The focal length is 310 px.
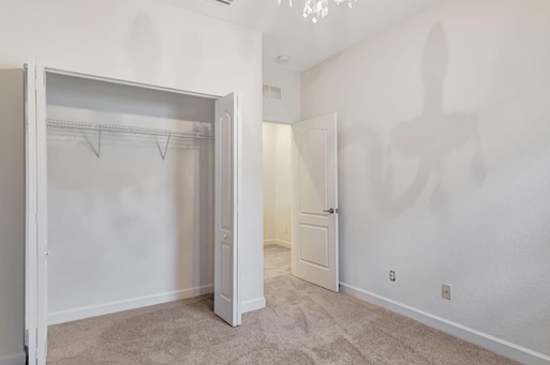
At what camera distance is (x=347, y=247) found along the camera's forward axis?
3.76 m

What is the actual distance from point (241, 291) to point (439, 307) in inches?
76.5

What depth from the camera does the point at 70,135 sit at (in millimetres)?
3181

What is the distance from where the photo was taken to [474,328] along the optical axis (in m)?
2.46

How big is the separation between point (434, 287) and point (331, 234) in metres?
1.33

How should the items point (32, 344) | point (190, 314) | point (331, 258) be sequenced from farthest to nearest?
point (331, 258) → point (190, 314) → point (32, 344)

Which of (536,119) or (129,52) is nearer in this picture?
(536,119)

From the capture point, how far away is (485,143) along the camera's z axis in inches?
95.9

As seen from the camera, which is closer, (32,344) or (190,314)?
(32,344)

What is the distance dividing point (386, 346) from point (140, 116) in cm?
335

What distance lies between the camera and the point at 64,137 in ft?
10.4

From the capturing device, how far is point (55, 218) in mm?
3083

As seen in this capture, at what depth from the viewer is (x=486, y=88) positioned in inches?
96.0

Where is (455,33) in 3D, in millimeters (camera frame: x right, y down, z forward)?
(1592, -1309, 2657)

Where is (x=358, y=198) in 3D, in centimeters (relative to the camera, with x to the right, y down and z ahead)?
(101, 20, 361)

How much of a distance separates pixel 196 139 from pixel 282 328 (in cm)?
234

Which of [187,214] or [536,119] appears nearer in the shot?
[536,119]

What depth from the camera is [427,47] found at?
2.88 m

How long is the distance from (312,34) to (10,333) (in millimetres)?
3781

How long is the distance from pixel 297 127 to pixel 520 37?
2.65m

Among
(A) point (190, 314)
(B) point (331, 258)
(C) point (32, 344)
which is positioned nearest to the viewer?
(C) point (32, 344)

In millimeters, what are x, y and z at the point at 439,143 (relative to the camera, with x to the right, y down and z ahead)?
(1520, -354, 2766)

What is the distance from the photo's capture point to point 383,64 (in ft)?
10.9
